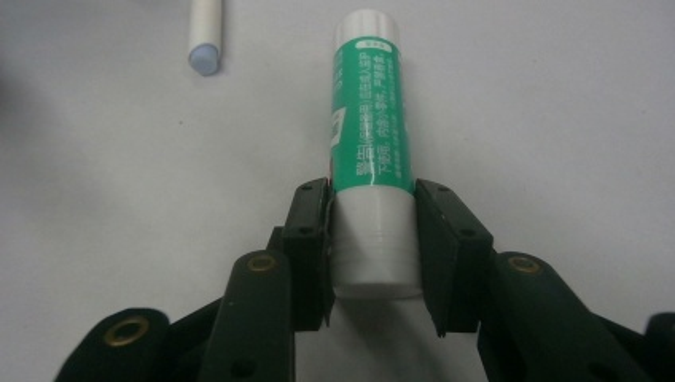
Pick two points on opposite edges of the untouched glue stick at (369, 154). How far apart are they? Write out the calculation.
Actual span ≈ 1.9 cm
Edges: (331, 154), (408, 154)
Span in pixels = 408 - 331 = 77 px
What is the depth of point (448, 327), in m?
0.072
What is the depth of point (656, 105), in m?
0.130
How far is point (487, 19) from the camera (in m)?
0.152
